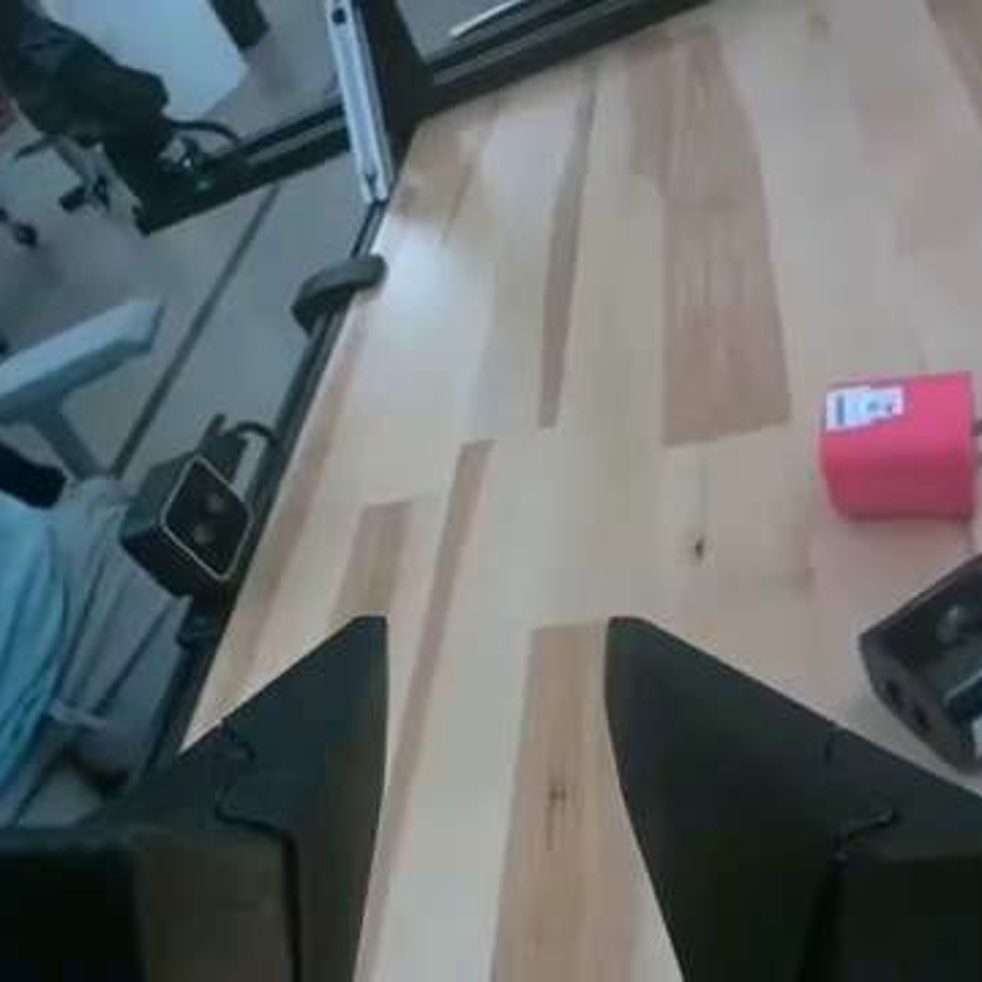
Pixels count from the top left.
which direction should the robot hand go, and how much, to face the black plug block at (977, 656) straight on
Measure in centimetres. Answer in a sentence.
Answer: Getting the TCP in line with the black plug block at (977, 656) takes 11.6 cm to the right and 4.7 cm down.
how much left or right till im lined up with the pink plug block at (901, 443)
Measure in centimetres. Answer in a sentence.
Answer: Relative to the jaws, the side-to-side position of the pink plug block at (901, 443) is 12.4 cm to the right.
Going 10 cm along the direction the fingers point: short of the pink plug block at (901, 443) still? True or false?
Answer: True.
Would the hand remain short of the black plug block at (977, 656) following a 3.3 cm forward move along its axis? True or false?
Answer: True.
